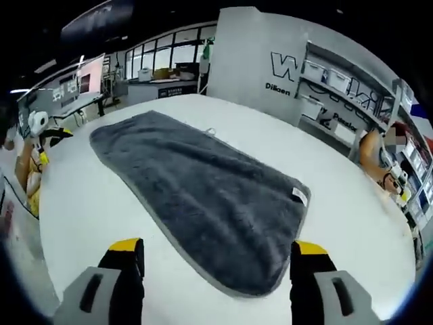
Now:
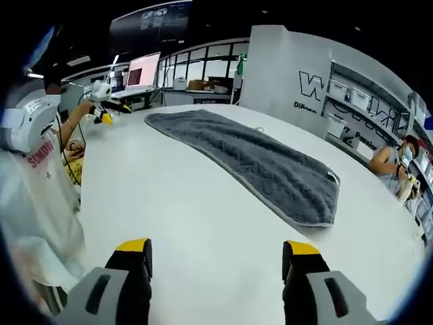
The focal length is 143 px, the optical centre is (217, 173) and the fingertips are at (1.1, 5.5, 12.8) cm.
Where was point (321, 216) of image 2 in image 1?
[265, 273]
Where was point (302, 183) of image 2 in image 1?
[246, 226]
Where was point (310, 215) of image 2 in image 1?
[249, 273]
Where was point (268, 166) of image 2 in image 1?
[201, 204]
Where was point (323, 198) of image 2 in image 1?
[274, 243]
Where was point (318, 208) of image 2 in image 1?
[263, 262]
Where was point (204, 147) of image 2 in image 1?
[131, 180]
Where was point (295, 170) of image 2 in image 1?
[244, 196]
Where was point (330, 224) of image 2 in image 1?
[277, 282]
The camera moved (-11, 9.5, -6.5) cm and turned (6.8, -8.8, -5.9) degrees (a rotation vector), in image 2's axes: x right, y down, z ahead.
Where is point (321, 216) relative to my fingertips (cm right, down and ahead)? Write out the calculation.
Same point in image 1: (265, 273)
Lens distortion: too large to triangulate
Depth ≈ 19.9 cm
Right of the camera ≈ 18.7 cm
Down from the camera ≈ 7.9 cm
Offset = (right, down, depth) - fingertips = (18.7, 7.9, 19.9) - (1.1, 5.5, 12.8) = (17.6, 2.4, 7.1) cm
If I closed now, would that point be between the fingertips? no
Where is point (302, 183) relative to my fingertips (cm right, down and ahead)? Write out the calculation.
Same point in image 1: (246, 226)
Lens distortion: significant, but it mostly cancels in the depth
With the camera's turn undone = (246, 226) rotated by (-6.8, 8.8, 5.9) degrees = (265, 253)
Shift in y = 253 - 183 = 70 px
Pixels from centre = 253 - 173 = 80 px
Depth = (focal length * move down - pixels from centre * move ahead) / shift = (143 * 9.5 - 80 * (-6.5)) / 70 = (1358.5 - (-520)) / 70 = 1878.5 / 70 = 26.8 cm
Right of the camera ≈ 18.1 cm
Down from the camera ≈ 2.3 cm
Offset = (right, down, depth) - fingertips = (18.1, 2.3, 26.8) - (1.1, 5.5, 12.8) = (17.0, -3.2, 14.0) cm
If I closed now, would that point be between the fingertips? no
